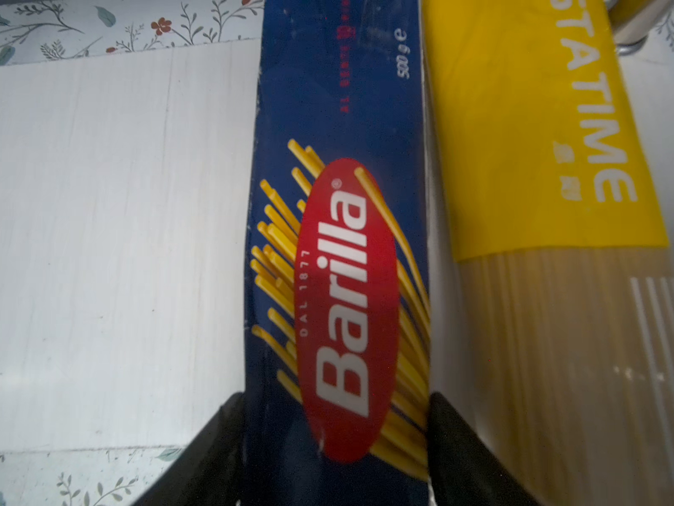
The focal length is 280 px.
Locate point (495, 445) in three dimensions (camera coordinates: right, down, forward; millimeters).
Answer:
(57, 65, 103)

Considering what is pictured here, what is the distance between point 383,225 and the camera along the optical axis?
9.4cm

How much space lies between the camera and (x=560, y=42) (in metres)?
0.117

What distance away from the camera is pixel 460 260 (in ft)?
0.385

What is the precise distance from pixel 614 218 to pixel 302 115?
0.392 ft

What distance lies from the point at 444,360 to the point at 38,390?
0.186m

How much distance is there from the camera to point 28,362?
0.443ft

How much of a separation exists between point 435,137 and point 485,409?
0.116 m

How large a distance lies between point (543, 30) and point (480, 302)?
0.113 meters

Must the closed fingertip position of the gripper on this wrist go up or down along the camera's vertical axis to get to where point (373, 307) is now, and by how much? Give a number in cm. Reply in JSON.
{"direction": "up", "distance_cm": 3.3}

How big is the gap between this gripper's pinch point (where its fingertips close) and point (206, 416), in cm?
6.7

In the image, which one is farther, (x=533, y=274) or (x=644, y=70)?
(x=644, y=70)

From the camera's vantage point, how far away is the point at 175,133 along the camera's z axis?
0.503 feet

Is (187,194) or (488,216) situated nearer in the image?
(488,216)

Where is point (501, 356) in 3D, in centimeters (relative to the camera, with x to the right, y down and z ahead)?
(5.9, 3.5, 10.2)

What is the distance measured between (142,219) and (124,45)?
210mm

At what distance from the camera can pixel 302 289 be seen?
9.2cm

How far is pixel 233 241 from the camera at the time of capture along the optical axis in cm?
14.0

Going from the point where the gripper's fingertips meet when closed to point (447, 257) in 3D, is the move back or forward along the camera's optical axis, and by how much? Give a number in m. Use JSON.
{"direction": "forward", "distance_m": 0.035}

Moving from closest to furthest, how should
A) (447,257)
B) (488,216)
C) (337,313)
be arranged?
1. (337,313)
2. (488,216)
3. (447,257)

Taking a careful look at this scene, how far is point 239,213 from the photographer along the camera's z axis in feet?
0.466

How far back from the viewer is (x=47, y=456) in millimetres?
190

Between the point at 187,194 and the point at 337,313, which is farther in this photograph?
the point at 187,194

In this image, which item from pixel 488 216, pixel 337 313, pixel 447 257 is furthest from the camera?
pixel 447 257

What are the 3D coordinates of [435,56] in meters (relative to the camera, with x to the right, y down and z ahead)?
(0.048, -0.090, 0.136)

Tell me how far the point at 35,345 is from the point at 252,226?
129 mm

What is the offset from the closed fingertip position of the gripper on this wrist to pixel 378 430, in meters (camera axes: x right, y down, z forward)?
(0.012, -0.001, -0.014)
